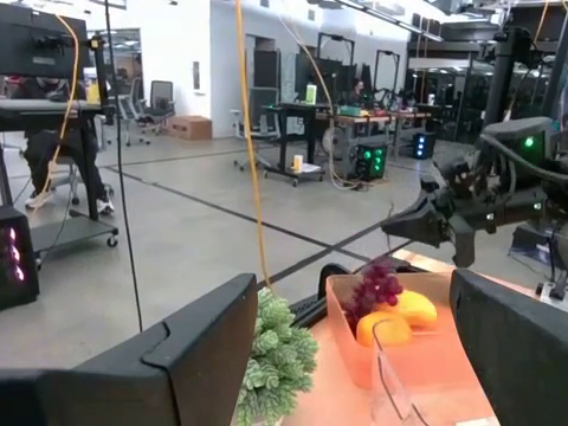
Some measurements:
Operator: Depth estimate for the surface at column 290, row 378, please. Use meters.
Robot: around 0.359 meters
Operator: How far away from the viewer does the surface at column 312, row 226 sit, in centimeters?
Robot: around 326.7 centimeters
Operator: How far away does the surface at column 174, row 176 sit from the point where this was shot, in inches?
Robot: around 179.9 inches
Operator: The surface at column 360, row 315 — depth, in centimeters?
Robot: around 54.6 centimeters
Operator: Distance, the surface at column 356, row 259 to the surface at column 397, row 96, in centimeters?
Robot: around 357.4 centimeters
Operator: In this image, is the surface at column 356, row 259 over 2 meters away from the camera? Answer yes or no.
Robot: yes
